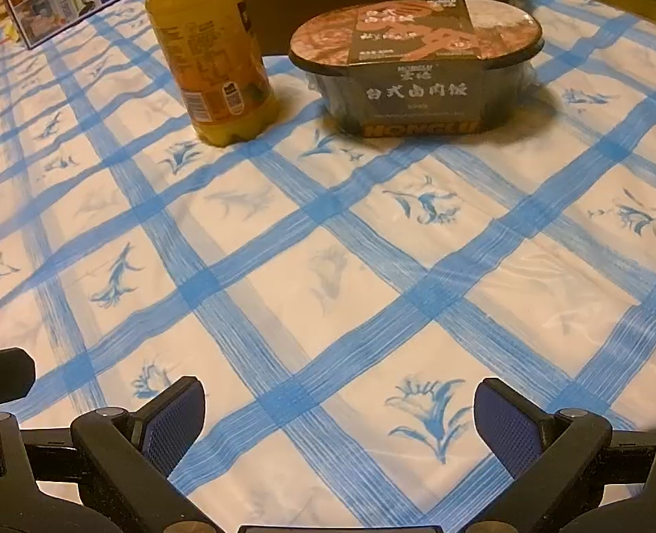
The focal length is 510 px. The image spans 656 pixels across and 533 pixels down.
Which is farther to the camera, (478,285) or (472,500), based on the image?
(478,285)

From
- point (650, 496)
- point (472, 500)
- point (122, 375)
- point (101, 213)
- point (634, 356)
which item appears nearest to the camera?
point (650, 496)

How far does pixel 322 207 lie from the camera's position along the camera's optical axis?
39.0 centimetres

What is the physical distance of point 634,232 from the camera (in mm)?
316

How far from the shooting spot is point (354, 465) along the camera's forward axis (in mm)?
254

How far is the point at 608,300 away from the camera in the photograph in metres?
0.29

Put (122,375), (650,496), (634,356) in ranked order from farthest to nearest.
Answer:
(122,375) → (634,356) → (650,496)

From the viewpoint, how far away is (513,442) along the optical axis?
0.11 metres

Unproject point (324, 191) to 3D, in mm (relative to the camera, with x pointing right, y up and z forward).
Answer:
(-2, 59, 401)

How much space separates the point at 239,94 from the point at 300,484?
33.7 cm

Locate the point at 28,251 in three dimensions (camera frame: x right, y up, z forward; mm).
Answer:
(-282, 14, 427)

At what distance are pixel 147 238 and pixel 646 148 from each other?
42.5 cm

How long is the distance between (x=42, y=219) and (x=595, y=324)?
486mm

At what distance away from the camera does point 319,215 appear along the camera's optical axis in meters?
0.39

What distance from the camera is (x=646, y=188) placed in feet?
1.11

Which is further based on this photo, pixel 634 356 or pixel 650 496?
pixel 634 356

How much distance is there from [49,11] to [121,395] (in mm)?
933

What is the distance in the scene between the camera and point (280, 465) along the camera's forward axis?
0.26m

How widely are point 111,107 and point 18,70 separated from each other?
425mm

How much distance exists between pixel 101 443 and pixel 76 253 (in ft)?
1.25

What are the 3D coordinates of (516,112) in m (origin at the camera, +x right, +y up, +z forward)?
(0.168, 0.137, 0.425)

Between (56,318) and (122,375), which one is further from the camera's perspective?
(56,318)

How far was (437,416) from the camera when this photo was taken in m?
0.27
